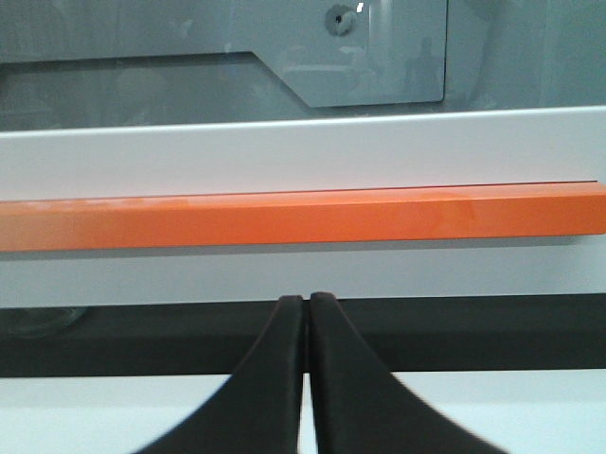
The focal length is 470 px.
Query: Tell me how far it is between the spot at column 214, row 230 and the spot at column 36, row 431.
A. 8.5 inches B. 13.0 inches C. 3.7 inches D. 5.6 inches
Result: D
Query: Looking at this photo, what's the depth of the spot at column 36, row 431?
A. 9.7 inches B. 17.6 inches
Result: A
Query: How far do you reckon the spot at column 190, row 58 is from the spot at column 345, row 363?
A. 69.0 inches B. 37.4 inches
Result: B
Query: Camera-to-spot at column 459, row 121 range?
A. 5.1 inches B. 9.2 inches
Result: B
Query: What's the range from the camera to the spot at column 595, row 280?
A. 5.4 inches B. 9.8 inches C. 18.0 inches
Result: B
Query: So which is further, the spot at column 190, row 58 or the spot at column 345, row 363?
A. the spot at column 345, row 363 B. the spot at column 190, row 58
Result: B
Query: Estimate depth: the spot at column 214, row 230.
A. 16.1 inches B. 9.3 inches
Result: B
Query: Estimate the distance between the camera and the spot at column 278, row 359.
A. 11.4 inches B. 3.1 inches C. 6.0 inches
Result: B
